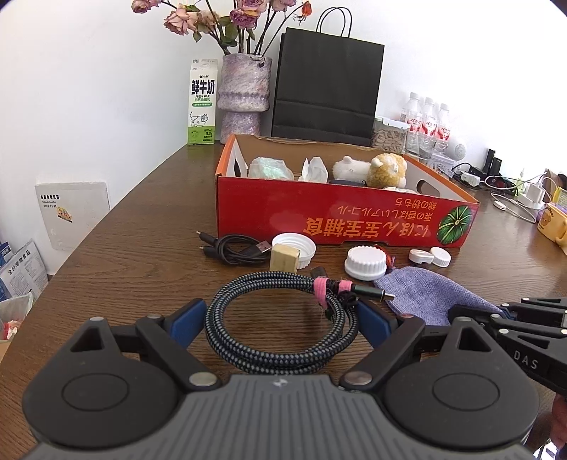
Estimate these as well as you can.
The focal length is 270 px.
Does the milk carton near 202,102 or the brown wooden table near 149,226 sit farther from the camera?
Answer: The milk carton.
Please give distance of the milk carton near 202,102 from the brown wooden table near 149,226.
Answer: Around 451 millimeters.
Depth order question: does the surface at 420,72 come after the surface at 289,157 going away from the camera? Return a boolean.
Answer: True
Distance of the vase near 243,91 from the lens?
Answer: Around 557 millimeters.
